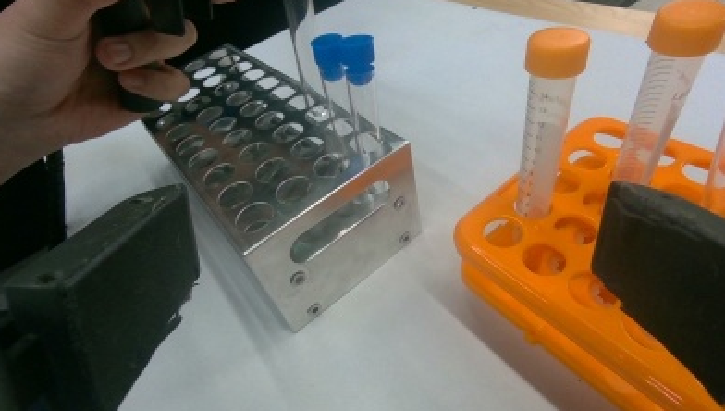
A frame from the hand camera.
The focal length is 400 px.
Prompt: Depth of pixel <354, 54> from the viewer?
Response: ~7.2 in.

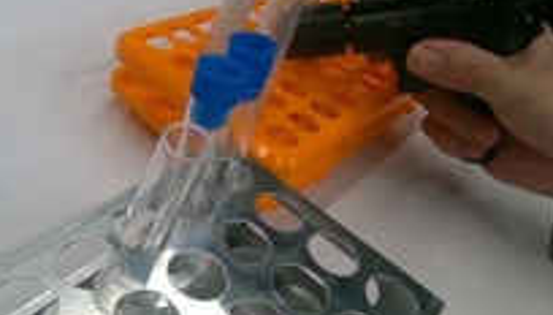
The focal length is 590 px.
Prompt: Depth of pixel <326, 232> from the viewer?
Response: ~8.4 in.

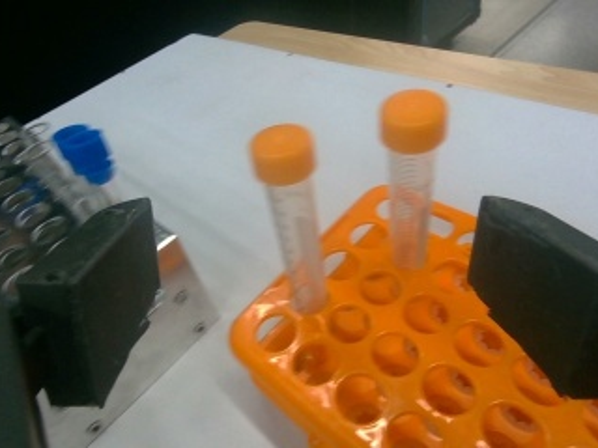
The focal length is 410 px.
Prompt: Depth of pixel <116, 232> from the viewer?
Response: ~3.2 in.

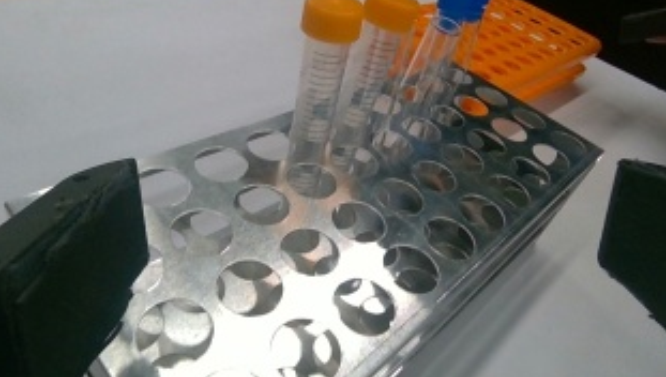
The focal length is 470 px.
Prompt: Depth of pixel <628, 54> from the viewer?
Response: ~41.3 in.

